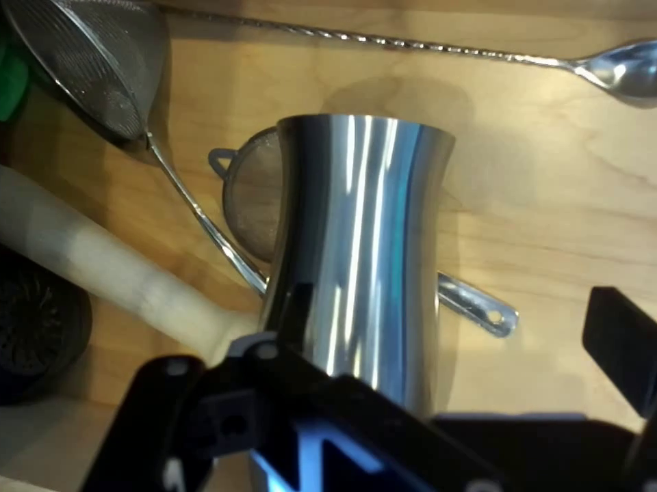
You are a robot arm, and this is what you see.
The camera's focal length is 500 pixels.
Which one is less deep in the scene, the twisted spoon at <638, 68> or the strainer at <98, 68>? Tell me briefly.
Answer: The closer one is the twisted spoon.
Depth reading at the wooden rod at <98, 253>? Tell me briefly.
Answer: 27.7 cm.
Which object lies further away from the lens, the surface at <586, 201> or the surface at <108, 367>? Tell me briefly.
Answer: Probably the surface at <108, 367>.
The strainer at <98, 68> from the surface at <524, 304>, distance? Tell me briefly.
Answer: Around 25.1 cm, point to point.
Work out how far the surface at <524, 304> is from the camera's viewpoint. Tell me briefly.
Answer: Depth: 25.3 cm.
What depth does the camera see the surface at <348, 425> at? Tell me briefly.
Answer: I'd say 8.4 cm.
